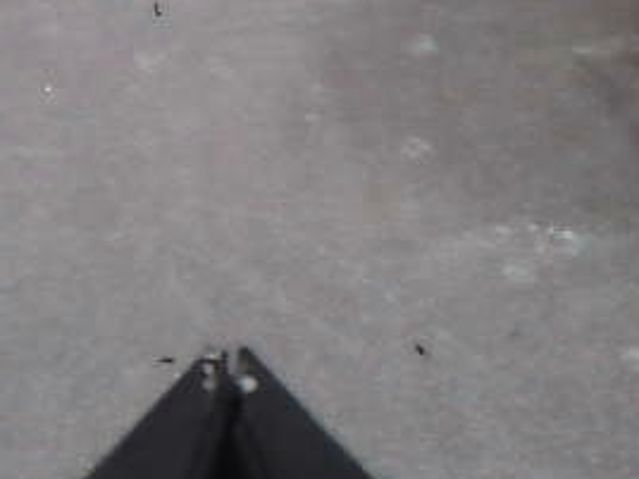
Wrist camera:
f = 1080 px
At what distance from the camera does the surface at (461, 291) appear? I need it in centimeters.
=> 33.5 centimeters
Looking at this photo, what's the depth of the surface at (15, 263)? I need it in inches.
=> 13.6 inches
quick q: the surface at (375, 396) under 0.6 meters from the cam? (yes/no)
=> Yes
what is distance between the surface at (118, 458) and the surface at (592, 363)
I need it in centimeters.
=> 22.9 centimeters
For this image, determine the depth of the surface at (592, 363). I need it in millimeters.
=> 310 millimeters
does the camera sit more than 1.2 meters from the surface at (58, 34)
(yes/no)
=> No
